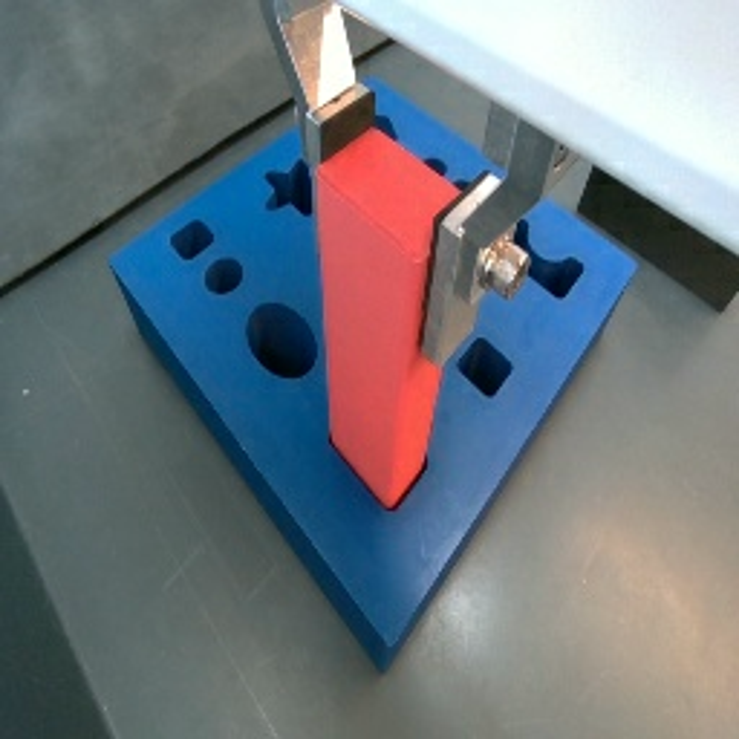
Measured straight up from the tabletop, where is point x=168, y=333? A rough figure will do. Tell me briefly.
It's 2 inches up.
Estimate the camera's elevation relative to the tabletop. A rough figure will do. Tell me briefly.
It's 9 inches up.
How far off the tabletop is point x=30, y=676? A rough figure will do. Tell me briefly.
It's 1 inch up.
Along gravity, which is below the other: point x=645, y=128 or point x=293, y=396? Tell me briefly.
Point x=293, y=396 is lower.
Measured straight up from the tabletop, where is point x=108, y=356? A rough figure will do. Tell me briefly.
Its height is 0 inches.
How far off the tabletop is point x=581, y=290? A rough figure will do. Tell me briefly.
It's 2 inches up.
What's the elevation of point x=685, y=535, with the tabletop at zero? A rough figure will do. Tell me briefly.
It's 0 inches up.
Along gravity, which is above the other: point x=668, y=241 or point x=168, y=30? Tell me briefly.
It's point x=168, y=30.
